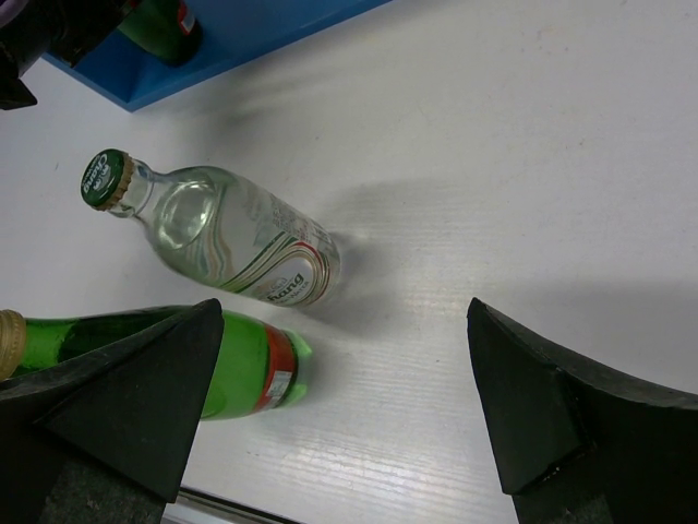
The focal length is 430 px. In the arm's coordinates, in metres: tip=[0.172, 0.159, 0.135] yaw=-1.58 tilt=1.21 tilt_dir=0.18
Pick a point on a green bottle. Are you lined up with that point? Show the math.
Green bottle: at (242, 366)
Spot straight below the gripper: (449, 345)
Offset right in the picture ≈ -0.109 m
Offset up in the picture ≈ -0.013 m
Picture right, in the arm's axes = (cos(yaw), sin(yaw)) = (cos(-1.58), sin(-1.58)) = (-0.009, -1.000)
Picture up, in the arm's axes = (-sin(yaw), cos(yaw)) = (1.000, -0.009)
Move = offset right · picture right + offset up · picture up = -0.109 · (-0.009, -1.000) + (-0.013) · (1.000, -0.009) = (-0.012, 0.109) m
New position = tip + move = (0.172, 0.159) + (-0.012, 0.109) = (0.160, 0.268) m
Length of the move = √((-0.012)² + 0.109²) = 0.110 m
Lined up (within 0.02 m)? 0.110 ≥ 0.02, so no
